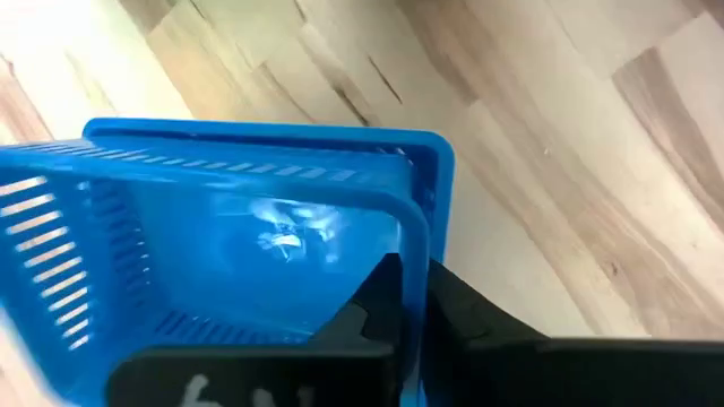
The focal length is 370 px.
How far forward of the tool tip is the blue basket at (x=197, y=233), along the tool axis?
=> 5.9 centimeters
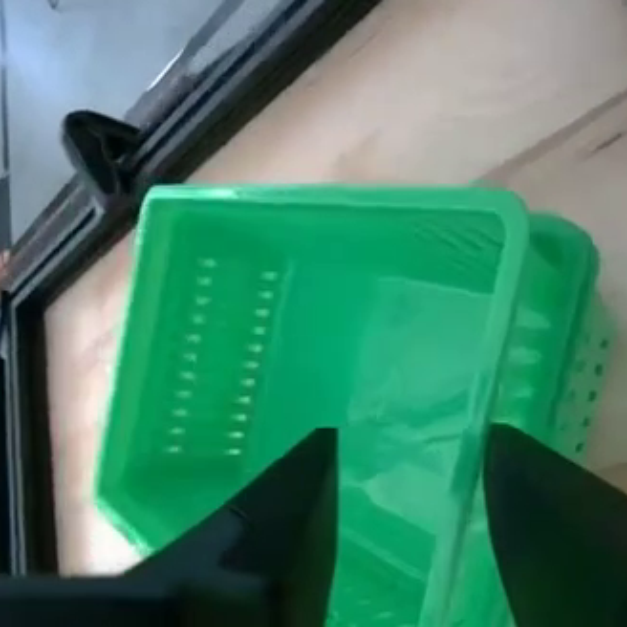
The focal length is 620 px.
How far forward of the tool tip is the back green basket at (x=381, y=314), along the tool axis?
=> 12.3 centimeters
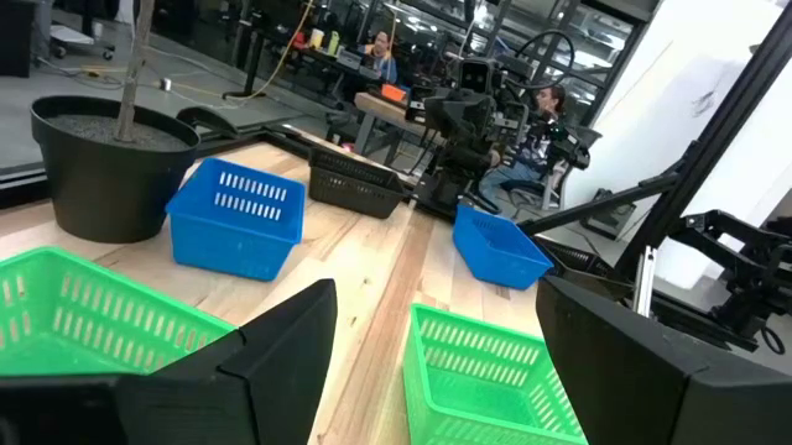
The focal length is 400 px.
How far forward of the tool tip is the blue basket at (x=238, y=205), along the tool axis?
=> 36.4 centimeters
